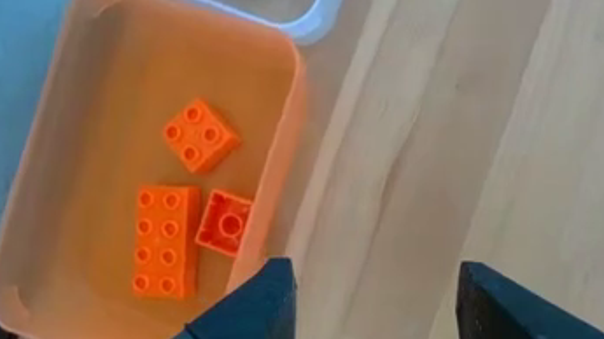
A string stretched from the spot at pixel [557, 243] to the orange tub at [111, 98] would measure 27.5 centimeters.
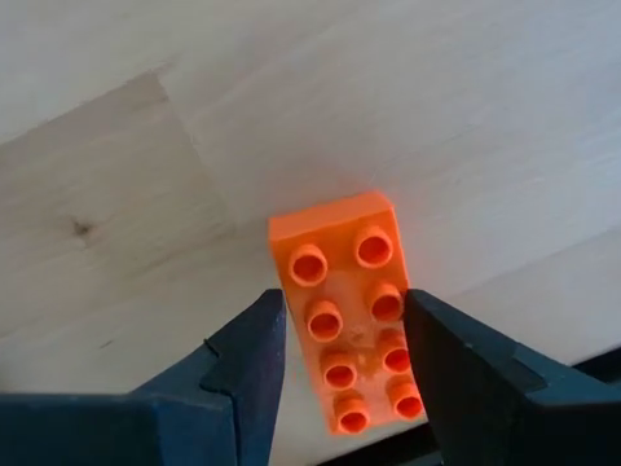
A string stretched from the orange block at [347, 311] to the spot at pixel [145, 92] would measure 7.7 centimeters.
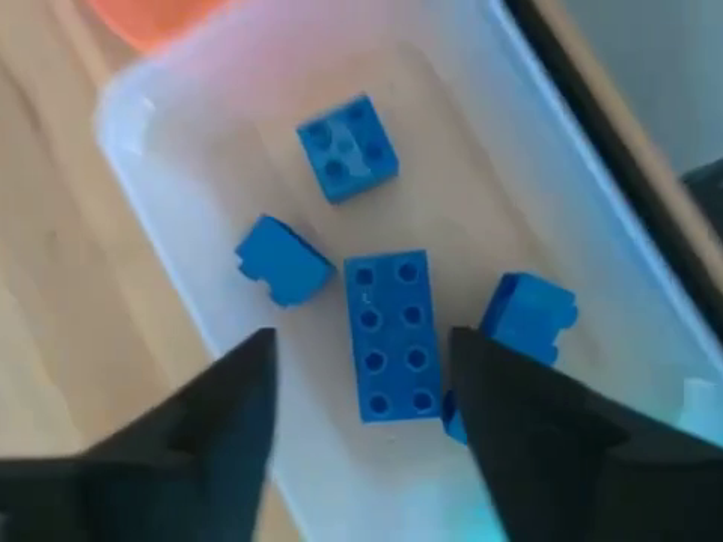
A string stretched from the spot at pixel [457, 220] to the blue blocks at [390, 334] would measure 5.5 centimeters.
